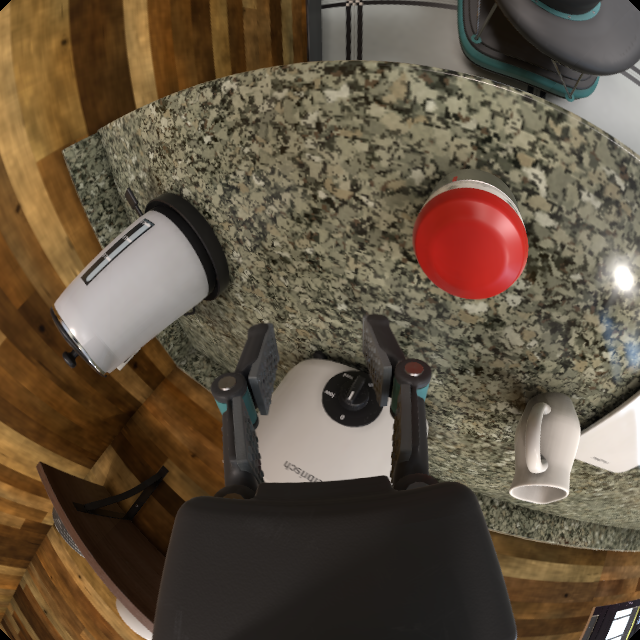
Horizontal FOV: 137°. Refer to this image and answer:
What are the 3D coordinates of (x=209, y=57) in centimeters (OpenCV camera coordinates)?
(-25.8, -61.2, 37.0)

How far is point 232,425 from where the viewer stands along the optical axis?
82 mm

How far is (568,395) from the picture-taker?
18.2 centimetres

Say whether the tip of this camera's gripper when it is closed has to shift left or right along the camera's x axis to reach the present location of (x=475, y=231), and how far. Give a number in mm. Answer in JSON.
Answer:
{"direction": "right", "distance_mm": 69}

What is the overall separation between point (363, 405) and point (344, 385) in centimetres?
3.1

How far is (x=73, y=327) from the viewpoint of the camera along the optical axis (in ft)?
0.660

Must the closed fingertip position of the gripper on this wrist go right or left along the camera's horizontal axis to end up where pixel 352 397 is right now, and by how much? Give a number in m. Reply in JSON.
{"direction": "right", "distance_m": 0.034}

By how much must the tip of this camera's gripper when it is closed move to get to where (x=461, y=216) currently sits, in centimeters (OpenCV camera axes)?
(6.2, -6.2, -3.5)

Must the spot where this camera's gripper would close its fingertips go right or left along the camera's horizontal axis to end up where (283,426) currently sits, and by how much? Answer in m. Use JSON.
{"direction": "left", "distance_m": 0.041}

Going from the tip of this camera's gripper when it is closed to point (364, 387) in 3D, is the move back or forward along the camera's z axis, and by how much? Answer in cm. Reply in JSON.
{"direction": "forward", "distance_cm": 15.1}

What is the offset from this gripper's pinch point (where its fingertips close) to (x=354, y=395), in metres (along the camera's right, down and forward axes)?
(0.036, 0.062, 0.133)

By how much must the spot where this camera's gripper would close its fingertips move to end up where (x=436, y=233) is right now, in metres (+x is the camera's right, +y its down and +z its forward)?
(0.054, -0.057, -0.023)

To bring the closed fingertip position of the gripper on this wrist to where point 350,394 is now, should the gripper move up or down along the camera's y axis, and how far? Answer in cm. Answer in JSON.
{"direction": "down", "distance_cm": 6.1}

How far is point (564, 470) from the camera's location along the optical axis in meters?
0.134

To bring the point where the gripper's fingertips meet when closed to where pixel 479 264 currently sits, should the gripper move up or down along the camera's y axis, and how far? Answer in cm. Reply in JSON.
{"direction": "up", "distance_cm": 4.3}

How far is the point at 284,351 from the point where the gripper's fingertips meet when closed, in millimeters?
298

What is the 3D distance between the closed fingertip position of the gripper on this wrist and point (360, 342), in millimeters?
177

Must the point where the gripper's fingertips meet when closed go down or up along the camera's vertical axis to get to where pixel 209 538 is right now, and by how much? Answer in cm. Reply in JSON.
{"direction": "down", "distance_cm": 2.8}

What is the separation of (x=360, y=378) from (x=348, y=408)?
3.6 centimetres

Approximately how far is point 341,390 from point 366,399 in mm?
29
